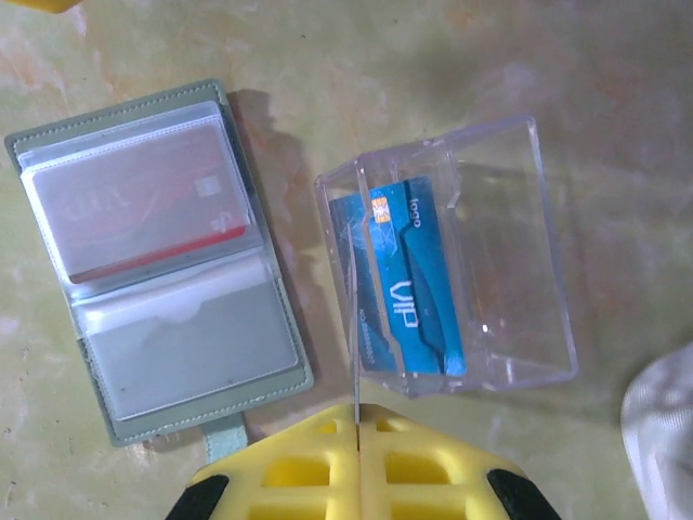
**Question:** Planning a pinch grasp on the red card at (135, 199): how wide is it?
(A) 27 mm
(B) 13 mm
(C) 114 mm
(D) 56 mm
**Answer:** (D)

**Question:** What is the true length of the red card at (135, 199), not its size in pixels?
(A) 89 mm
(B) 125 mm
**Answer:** (A)

